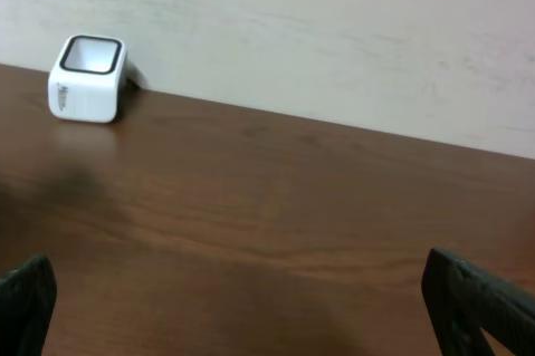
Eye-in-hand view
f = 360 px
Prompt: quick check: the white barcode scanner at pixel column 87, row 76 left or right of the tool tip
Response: Left

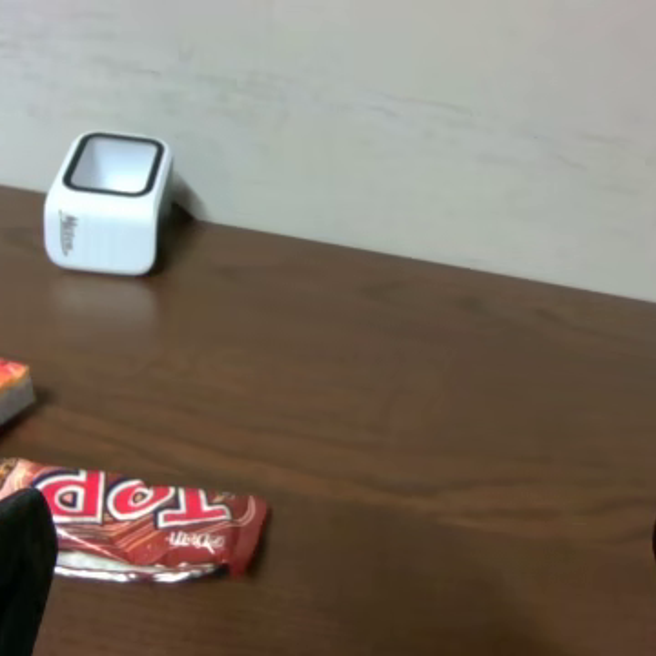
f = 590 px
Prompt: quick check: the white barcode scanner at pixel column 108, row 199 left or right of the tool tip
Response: Left

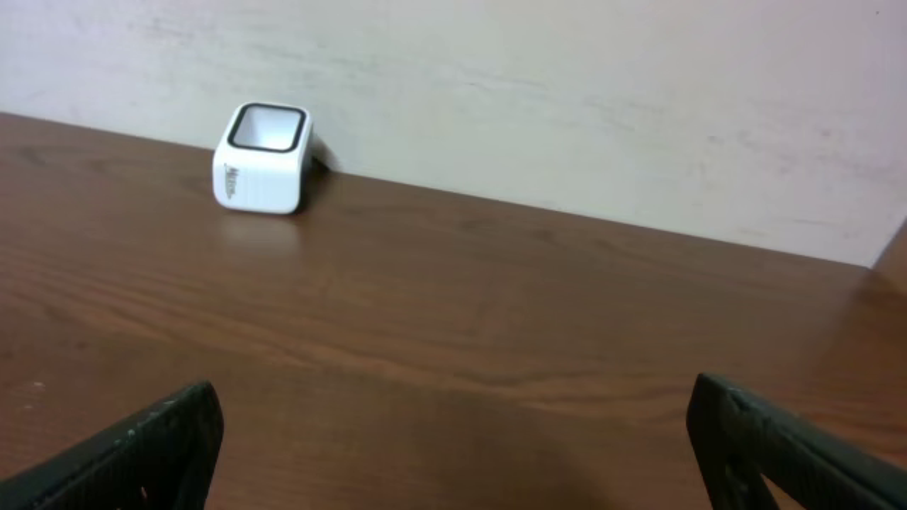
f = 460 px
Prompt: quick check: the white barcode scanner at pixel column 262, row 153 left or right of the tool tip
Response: Left

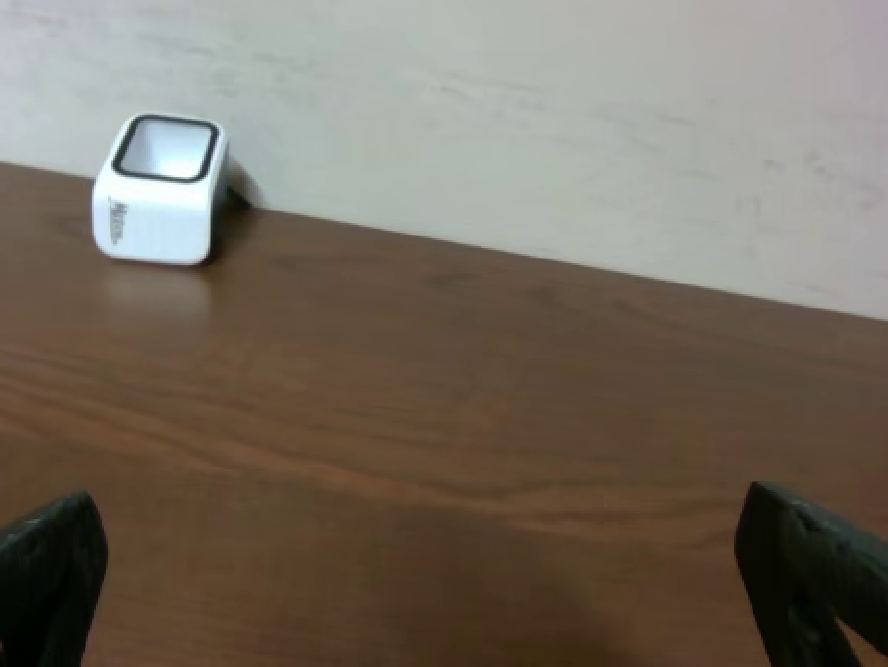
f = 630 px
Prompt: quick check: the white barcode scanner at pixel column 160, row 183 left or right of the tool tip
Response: Left

